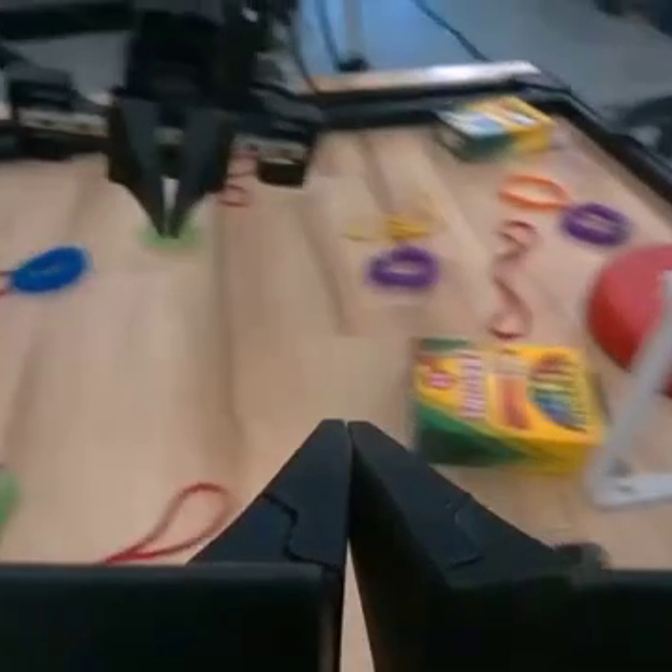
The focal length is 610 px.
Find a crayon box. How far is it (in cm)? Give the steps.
Pixel: (510, 404)
Edge pixels: (415, 399), (601, 411)
Apparent size = sqrt((601 - 415)**2 + (411 - 399)**2) = 186 px
Actual size ~ 9.7 cm
Distance = focal length * actual size / apparent size = 610 * 9.7 / 186 = 31.8 cm
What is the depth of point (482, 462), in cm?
32.1
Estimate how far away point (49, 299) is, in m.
0.451
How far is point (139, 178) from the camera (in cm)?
33.6
